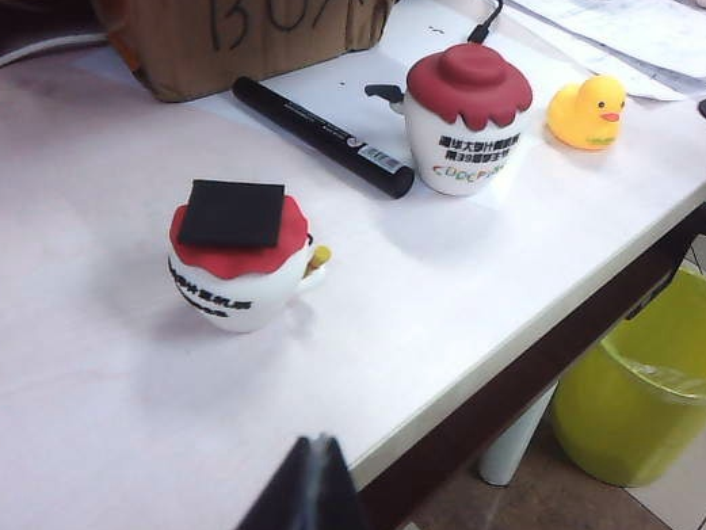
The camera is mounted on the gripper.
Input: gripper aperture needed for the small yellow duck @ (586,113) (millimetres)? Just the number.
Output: 46
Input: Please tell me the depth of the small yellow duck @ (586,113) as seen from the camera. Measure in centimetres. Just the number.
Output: 37.2
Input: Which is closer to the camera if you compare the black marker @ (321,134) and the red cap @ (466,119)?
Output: red cap
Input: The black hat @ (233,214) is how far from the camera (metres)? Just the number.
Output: 0.226
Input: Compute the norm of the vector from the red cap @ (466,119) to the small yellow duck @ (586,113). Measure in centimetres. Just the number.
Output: 11.9
